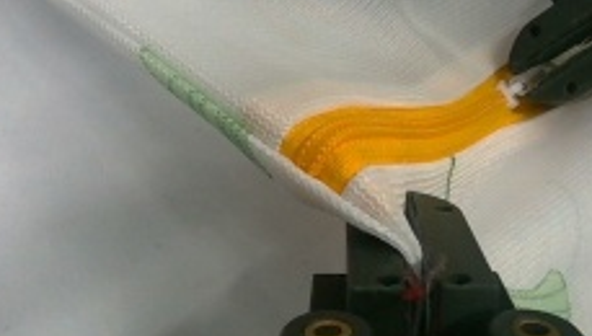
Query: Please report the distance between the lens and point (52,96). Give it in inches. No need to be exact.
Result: 5
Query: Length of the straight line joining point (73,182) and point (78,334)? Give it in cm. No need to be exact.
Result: 3
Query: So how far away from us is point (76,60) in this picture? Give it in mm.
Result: 119
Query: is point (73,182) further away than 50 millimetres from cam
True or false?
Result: true
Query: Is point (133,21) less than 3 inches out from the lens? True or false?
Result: false
